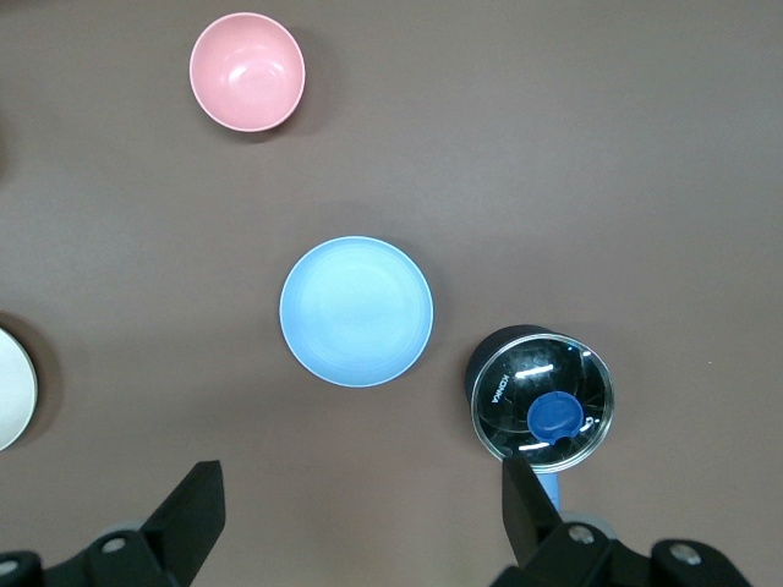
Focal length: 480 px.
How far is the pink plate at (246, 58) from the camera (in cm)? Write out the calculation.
True size ~ 13.8 cm
Edge pixels: (190, 72), (304, 72)
Size in pixels = 304 - 190 = 114 px
Depth = focal length * true size / size in pixels = 480 * 13.8 / 114 = 58.1 cm
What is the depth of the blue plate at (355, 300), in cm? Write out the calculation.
True size ~ 20.0 cm
Edge pixels: (280, 311), (432, 311)
Size in pixels = 432 - 280 = 152 px
Depth = focal length * true size / size in pixels = 480 * 20.0 / 152 = 63.2 cm
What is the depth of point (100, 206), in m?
0.629
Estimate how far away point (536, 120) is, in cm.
61.2
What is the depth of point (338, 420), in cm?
66.0
